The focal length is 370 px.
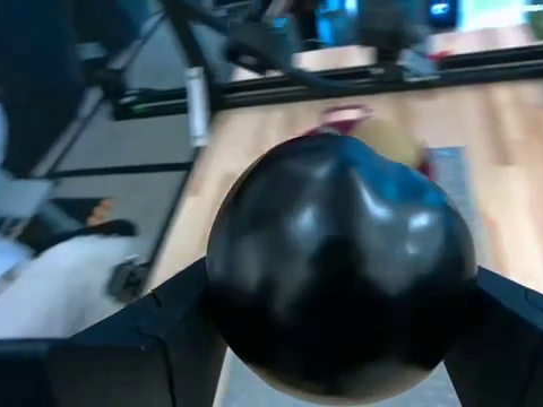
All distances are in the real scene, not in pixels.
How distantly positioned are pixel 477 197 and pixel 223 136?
0.480m

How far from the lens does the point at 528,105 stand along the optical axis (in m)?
0.574

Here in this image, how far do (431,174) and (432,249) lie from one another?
0.895ft

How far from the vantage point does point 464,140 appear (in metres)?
0.571

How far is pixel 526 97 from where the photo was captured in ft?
1.918

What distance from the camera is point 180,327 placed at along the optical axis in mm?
68

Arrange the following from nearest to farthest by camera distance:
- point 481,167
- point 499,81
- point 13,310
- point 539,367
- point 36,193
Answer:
point 539,367 → point 481,167 → point 499,81 → point 13,310 → point 36,193

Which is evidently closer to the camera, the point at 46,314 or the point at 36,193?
the point at 46,314

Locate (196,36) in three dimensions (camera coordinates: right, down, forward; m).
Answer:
(-0.137, -0.307, 0.687)

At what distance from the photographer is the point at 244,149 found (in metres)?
0.709

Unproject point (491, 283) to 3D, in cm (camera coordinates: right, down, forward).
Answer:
(4.6, 1.7, 7.4)

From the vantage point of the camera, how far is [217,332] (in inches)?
3.44

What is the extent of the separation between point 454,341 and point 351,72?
28.55 inches

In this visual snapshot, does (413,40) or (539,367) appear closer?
(539,367)

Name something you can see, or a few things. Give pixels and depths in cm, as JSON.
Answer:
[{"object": "dark plum", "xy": [336, 266], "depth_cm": 6.6}]

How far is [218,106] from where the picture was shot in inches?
31.75

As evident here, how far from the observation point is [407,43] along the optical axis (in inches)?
23.90
